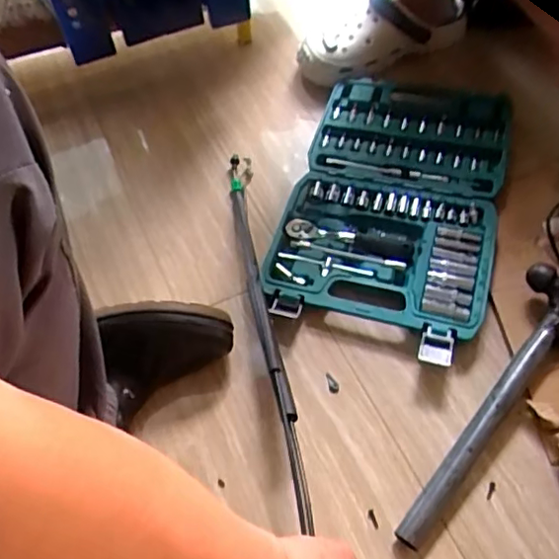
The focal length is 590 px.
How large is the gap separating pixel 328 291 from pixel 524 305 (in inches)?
8.76

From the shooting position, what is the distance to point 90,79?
100.7 centimetres

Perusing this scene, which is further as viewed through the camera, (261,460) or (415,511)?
(261,460)

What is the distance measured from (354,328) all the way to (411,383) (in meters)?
0.09

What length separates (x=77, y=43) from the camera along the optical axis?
741 mm

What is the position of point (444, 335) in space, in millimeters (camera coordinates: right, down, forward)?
(177, 60, 631)

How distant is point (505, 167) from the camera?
0.76 m

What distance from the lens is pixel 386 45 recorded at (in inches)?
35.72

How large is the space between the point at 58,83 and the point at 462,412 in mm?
809

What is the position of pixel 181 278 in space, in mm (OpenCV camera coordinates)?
(-120, -2, 718)

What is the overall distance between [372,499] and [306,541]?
0.559ft

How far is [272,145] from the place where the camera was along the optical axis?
896mm

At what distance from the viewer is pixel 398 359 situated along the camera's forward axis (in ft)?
2.12

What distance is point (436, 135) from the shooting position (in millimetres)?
815

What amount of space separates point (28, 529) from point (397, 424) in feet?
1.47

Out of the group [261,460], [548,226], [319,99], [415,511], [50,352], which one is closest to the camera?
[50,352]

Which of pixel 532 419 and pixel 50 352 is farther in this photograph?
pixel 532 419

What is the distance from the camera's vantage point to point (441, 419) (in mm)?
607

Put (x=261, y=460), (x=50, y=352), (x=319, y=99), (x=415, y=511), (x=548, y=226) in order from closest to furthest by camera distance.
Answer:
(x=50, y=352) → (x=415, y=511) → (x=261, y=460) → (x=548, y=226) → (x=319, y=99)

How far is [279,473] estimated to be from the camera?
0.57 metres

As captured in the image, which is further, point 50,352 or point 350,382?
point 350,382

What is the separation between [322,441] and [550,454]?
0.735ft

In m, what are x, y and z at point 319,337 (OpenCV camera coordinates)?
(0.046, 0.066, 0.671)
